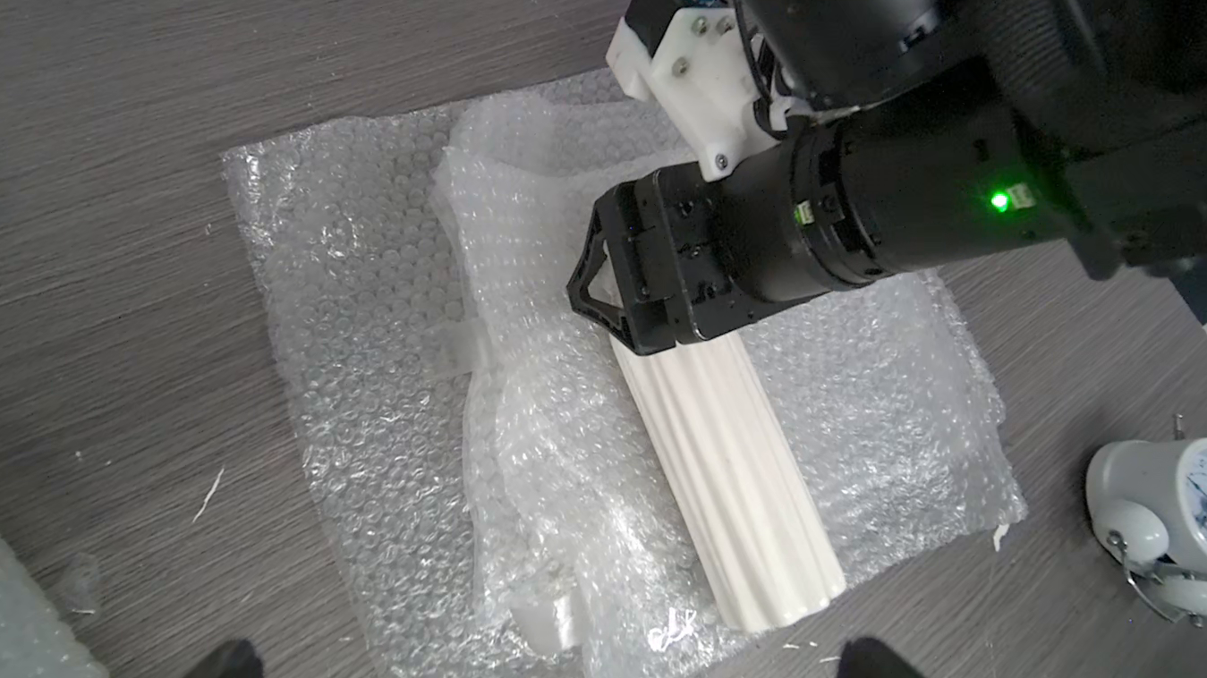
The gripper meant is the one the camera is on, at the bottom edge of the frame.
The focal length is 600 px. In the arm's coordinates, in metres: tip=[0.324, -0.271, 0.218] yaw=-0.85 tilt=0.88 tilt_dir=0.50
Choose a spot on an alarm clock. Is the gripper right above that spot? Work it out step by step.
Alarm clock: pixel (1189, 519)
Going straight down, the gripper lands at: (433, 623)
Offset right in the image: about 0.420 m
Offset up in the image: about 0.046 m
Image right, in the arm's axes = (cos(yaw), sin(yaw)) = (cos(-0.85), sin(-0.85)) = (0.660, -0.751)
Image up, in the arm's axes = (-sin(yaw), cos(yaw)) = (0.751, 0.660)
Move = offset right * image right + offset up * image up = 0.420 * (0.660, -0.751) + 0.046 * (0.751, 0.660) = (0.312, -0.285) m
New position = tip + move = (0.324, -0.271) + (0.312, -0.285) = (0.636, -0.556) m
Distance to move = sqrt(0.312^2 + (-0.285)^2) = 0.423 m
Lined up (within 0.02 m)? 0.423 >= 0.02, so no
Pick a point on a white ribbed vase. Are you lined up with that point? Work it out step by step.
White ribbed vase: pixel (735, 474)
Going straight down, the gripper lands at: (433, 623)
Offset right in the image: about 0.127 m
Offset up in the image: about 0.058 m
Image right, in the arm's axes = (cos(yaw), sin(yaw)) = (cos(-0.85), sin(-0.85)) = (0.660, -0.751)
Image up, in the arm's axes = (-sin(yaw), cos(yaw)) = (0.751, 0.660)
Move = offset right * image right + offset up * image up = 0.127 * (0.660, -0.751) + 0.058 * (0.751, 0.660) = (0.127, -0.057) m
New position = tip + move = (0.324, -0.271) + (0.127, -0.057) = (0.451, -0.328) m
Distance to move = sqrt(0.127^2 + (-0.057)^2) = 0.139 m
Lined up (within 0.02 m)? 0.139 >= 0.02, so no
